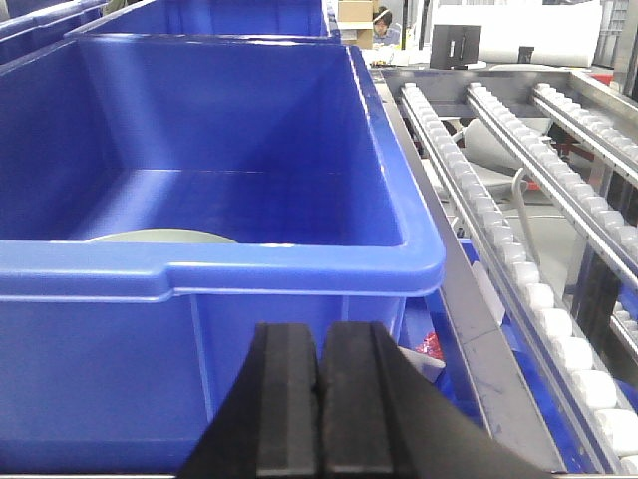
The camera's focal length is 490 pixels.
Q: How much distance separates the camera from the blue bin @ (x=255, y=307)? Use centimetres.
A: 22.6 cm
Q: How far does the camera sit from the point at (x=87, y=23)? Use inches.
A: 26.7 in
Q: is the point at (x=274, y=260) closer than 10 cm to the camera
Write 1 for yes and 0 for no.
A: 0
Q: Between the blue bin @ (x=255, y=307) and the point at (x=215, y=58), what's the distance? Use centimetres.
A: 44.5 cm
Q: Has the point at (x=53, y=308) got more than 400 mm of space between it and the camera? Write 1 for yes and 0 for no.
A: 0
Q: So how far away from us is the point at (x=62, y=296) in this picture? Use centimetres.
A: 20.2 cm
